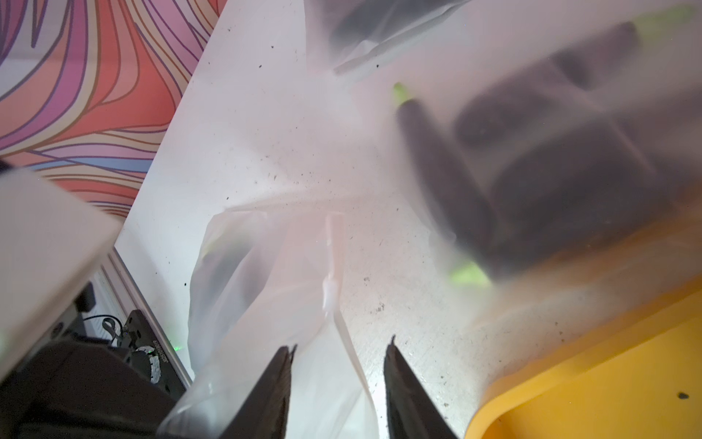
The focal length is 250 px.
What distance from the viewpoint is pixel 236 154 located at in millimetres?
381

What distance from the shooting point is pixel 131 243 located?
1.565ft

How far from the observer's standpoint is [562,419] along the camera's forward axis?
18.0 centimetres

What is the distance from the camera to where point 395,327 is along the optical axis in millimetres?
241

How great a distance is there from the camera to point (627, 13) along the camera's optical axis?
0.636 feet

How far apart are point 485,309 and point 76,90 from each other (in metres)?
0.652

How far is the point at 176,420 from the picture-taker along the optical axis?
0.317 ft

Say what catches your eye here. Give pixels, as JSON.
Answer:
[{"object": "slider", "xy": [330, 293]}]

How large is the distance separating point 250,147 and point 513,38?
0.333 m

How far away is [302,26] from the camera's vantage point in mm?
360

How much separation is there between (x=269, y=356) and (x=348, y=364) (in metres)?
0.084

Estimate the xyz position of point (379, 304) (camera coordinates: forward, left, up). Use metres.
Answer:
(0.251, -0.042, -0.082)

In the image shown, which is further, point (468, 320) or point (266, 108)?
point (266, 108)

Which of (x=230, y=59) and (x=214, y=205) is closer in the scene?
(x=214, y=205)

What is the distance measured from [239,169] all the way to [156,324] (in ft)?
0.912

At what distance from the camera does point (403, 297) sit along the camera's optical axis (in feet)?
0.794

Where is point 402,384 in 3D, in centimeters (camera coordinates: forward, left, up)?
(7.2, -1.9, -4.5)

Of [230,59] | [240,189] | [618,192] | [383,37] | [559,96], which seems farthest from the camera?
[230,59]
